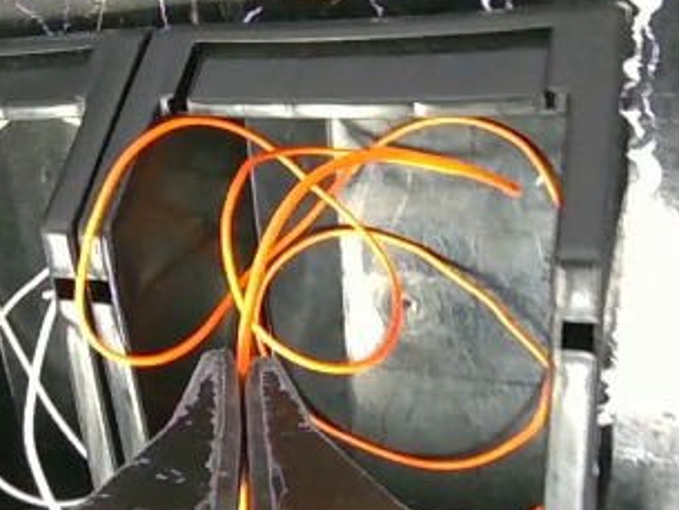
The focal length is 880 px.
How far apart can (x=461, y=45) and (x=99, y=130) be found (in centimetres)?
9.3

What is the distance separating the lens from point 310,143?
26.2cm

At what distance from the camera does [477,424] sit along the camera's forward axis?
0.278 m

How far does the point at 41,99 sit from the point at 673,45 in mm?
166

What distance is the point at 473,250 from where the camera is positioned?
25.8 centimetres

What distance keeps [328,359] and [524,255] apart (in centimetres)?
7.4

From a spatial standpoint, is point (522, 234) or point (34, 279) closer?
point (522, 234)

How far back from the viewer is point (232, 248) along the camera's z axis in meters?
0.262

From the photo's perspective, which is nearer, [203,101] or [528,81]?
[528,81]

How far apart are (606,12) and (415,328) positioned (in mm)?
114

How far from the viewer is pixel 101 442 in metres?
0.229

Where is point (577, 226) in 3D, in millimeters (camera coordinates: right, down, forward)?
(45, -6, 172)

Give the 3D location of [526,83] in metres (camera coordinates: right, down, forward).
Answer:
(0.040, -0.037, 0.196)

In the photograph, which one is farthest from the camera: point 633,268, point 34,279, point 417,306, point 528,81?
point 34,279

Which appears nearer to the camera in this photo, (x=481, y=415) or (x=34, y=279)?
(x=481, y=415)

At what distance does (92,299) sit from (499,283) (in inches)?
4.61

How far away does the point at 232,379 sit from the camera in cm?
13.1

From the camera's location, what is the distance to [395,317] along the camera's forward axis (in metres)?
0.270

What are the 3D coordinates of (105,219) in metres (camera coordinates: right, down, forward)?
(-0.057, -0.009, 0.207)

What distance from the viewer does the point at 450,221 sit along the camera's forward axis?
0.842 feet

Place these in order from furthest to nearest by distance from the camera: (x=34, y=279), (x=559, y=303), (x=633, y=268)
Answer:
(x=34, y=279), (x=633, y=268), (x=559, y=303)

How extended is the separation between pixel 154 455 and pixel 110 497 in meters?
0.011

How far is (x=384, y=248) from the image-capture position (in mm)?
267
